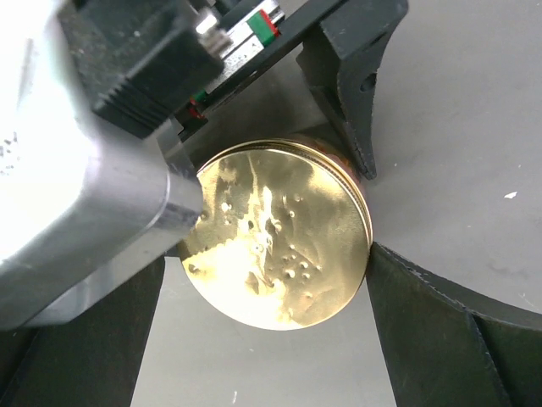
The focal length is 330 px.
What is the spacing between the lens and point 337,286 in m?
0.13

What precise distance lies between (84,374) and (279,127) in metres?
0.15

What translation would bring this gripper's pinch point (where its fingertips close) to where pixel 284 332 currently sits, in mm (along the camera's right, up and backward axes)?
(13, -66, -77)

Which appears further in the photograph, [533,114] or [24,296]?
[533,114]

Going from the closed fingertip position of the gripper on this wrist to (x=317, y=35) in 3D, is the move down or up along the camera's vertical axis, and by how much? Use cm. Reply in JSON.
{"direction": "up", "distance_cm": 7.0}

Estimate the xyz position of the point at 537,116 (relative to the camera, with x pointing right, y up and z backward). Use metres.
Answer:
(0.147, 0.050, -0.181)

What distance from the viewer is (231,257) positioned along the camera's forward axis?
0.14 meters

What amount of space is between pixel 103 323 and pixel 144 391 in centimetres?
19.2

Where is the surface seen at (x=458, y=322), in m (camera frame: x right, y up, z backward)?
(0.043, -0.026, -0.075)

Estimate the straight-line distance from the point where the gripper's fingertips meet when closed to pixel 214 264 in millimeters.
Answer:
22

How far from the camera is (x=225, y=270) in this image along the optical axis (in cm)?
14.2

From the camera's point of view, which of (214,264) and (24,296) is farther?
(214,264)

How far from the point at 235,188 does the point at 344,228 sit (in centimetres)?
4.5

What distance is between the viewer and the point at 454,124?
18.6 centimetres

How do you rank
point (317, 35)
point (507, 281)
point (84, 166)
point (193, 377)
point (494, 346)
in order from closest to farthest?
point (84, 166)
point (494, 346)
point (317, 35)
point (507, 281)
point (193, 377)

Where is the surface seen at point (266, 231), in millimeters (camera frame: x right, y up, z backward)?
(-2, -10, -133)

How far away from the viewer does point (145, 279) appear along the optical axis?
127 millimetres

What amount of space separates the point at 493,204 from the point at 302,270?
0.444ft

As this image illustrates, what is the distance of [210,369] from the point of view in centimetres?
23.8

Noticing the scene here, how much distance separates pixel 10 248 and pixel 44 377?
4.6 centimetres

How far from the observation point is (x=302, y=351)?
22.8 cm

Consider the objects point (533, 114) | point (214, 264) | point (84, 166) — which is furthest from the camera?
point (533, 114)

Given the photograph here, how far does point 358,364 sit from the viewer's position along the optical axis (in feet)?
0.74

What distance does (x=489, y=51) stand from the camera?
0.18 m

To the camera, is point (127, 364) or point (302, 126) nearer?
point (127, 364)

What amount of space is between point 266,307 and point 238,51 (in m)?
0.10

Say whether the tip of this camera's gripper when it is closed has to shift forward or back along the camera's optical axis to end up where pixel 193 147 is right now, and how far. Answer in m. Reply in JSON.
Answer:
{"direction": "forward", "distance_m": 0.055}
